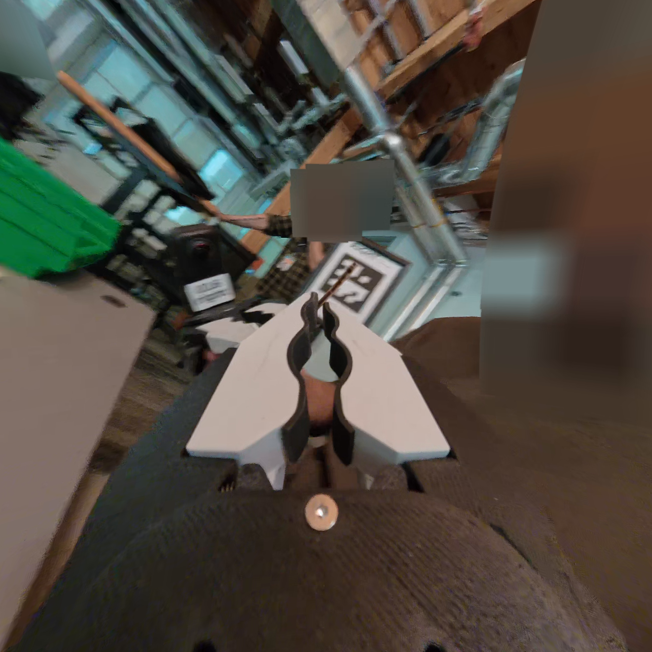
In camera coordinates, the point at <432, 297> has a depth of 3.05 m.
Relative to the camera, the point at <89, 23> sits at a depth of 4.51 m.
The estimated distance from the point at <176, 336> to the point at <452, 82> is 3.39 m.
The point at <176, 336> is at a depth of 2.31 m.
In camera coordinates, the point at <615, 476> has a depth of 0.15 m.
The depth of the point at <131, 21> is 4.24 m.
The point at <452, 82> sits 2.54 m from the camera.
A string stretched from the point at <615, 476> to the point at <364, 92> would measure 2.98 m.
